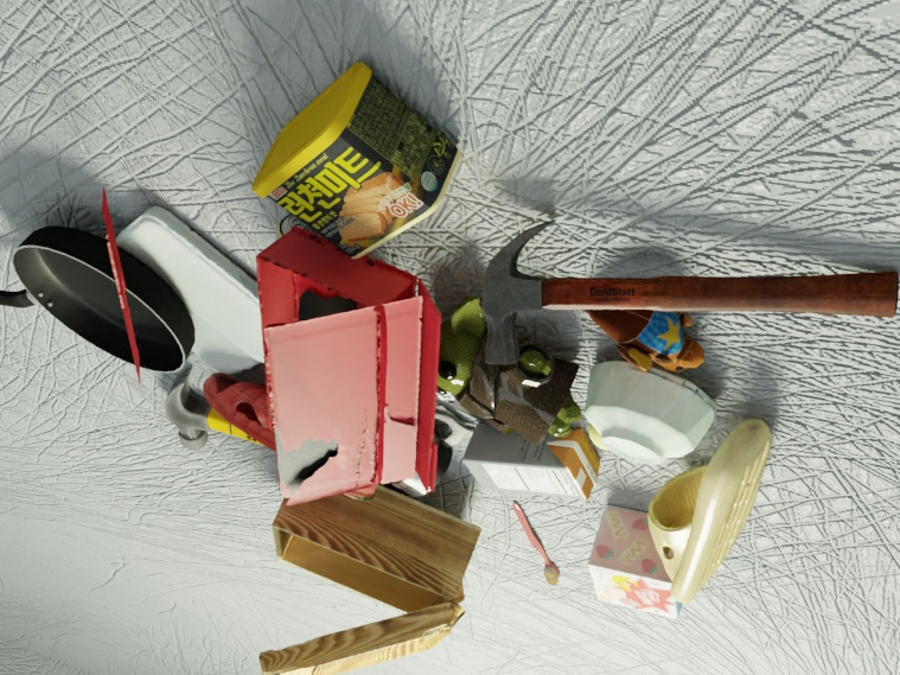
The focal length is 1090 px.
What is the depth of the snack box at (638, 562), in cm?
120.1
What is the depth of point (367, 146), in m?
0.79
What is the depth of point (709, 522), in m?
1.00
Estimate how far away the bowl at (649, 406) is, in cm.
95.7
